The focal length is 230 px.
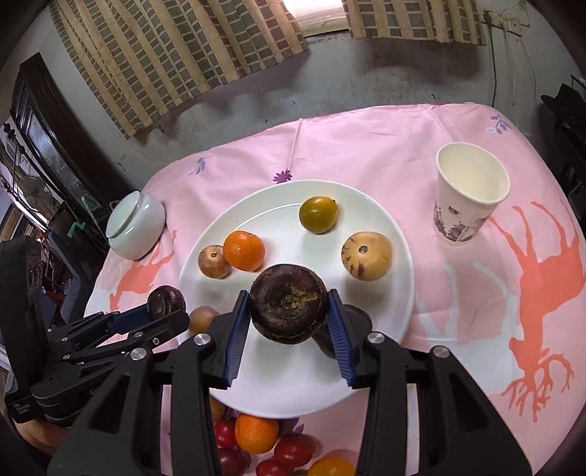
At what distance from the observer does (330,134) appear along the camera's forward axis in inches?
13.37

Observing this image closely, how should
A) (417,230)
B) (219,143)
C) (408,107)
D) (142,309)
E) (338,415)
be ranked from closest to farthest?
(338,415) < (142,309) < (417,230) < (408,107) < (219,143)

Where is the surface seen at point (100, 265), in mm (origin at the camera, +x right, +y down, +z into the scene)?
(-1509, 207, 1318)

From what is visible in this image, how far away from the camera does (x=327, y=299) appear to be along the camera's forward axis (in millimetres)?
114

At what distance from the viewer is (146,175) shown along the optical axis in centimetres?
112.6

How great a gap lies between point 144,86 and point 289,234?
3.032ft

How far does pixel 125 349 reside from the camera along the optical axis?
0.319 ft

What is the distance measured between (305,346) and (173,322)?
11.6cm

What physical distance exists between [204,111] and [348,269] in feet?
3.074

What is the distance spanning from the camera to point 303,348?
0.188 meters

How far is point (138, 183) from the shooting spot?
118.1cm

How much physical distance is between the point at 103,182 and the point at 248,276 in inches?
55.02

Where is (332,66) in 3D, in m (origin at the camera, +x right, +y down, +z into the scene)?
(0.148, -0.610, 0.612)

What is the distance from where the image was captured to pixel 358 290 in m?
0.201

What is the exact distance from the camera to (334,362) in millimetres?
171

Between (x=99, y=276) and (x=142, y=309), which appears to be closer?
(x=142, y=309)

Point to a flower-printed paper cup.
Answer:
(471, 192)

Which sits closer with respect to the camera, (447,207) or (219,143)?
(447,207)
